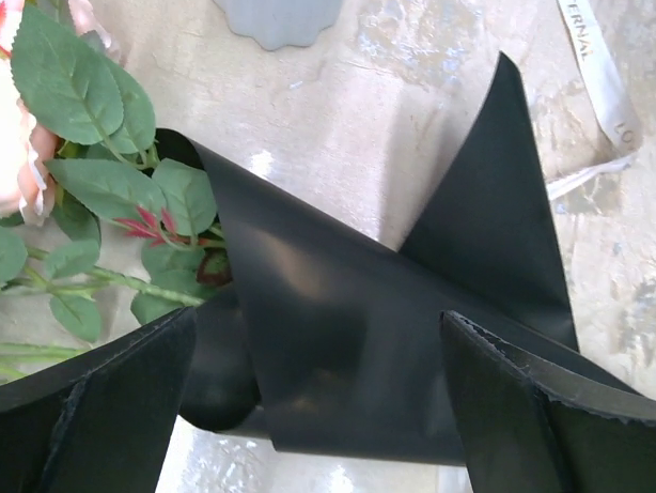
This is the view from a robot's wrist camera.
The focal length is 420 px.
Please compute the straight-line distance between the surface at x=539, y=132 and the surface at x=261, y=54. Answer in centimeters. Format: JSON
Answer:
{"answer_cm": 19.9}
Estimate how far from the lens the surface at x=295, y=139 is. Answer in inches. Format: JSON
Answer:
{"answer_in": 10.3}
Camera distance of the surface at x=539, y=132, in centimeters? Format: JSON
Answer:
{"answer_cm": 29.2}
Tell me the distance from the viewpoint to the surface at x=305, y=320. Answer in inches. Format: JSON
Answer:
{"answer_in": 7.5}
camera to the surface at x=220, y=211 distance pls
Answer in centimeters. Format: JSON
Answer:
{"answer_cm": 18.3}
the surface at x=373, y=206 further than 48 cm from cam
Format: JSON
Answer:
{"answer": false}
